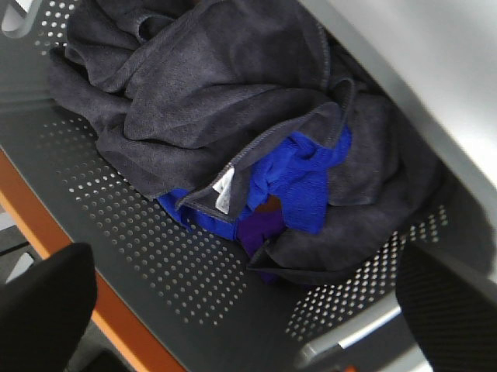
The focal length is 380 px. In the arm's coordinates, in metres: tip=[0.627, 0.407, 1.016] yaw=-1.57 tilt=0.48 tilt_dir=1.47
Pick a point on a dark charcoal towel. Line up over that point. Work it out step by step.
Dark charcoal towel: pixel (210, 101)
Spot straight below the gripper: (364, 139)
Gap right in the image ≈ -0.123 m
Gap up in the image ≈ 0.021 m
Image right, in the arm's axes = (cos(yaw), sin(yaw)) = (cos(-1.57), sin(-1.57)) = (0.001, -1.000)
Image up, in the arm's axes = (-sin(yaw), cos(yaw)) = (1.000, 0.001)
Move = gap right * image right + gap up * image up = -0.123 * (0.001, -1.000) + 0.021 * (1.000, 0.001) = (0.021, 0.123) m
Target = tip + move = (0.627, 0.407) + (0.021, 0.123) = (0.648, 0.530) m
Length of the move = sqrt(0.021^2 + 0.123^2) = 0.125 m
Lined up already (within 0.02 m)? 0.125 >= 0.02, so no
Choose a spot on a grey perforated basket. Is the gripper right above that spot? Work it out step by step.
Grey perforated basket: pixel (140, 248)
Spot straight below the gripper: (364, 139)
Gap right in the image ≈ -0.180 m
Gap up in the image ≈ -0.116 m
Image right, in the arm's axes = (cos(yaw), sin(yaw)) = (cos(-1.57), sin(-1.57)) = (0.001, -1.000)
Image up, in the arm's axes = (-sin(yaw), cos(yaw)) = (1.000, 0.001)
Move = gap right * image right + gap up * image up = -0.180 * (0.001, -1.000) + (-0.116) * (1.000, 0.001) = (-0.116, 0.180) m
Target = tip + move = (0.627, 0.407) + (-0.116, 0.180) = (0.511, 0.587) m
Length of the move = sqrt((-0.116)^2 + 0.180^2) = 0.214 m
Lined up (within 0.02 m)? 0.214 >= 0.02, so no
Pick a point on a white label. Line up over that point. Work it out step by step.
White label: pixel (224, 191)
Spot straight below the gripper: (364, 139)
Gap right in the image ≈ -0.097 m
Gap up in the image ≈ -0.046 m
Image right, in the arm's axes = (cos(yaw), sin(yaw)) = (cos(-1.57), sin(-1.57)) = (0.001, -1.000)
Image up, in the arm's axes = (-sin(yaw), cos(yaw)) = (1.000, 0.001)
Move = gap right * image right + gap up * image up = -0.097 * (0.001, -1.000) + (-0.046) * (1.000, 0.001) = (-0.046, 0.097) m
Target = tip + move = (0.627, 0.407) + (-0.046, 0.097) = (0.581, 0.504) m
Length of the move = sqrt((-0.046)^2 + 0.097^2) = 0.107 m
Lined up already (within 0.02 m)? 0.107 >= 0.02, so no
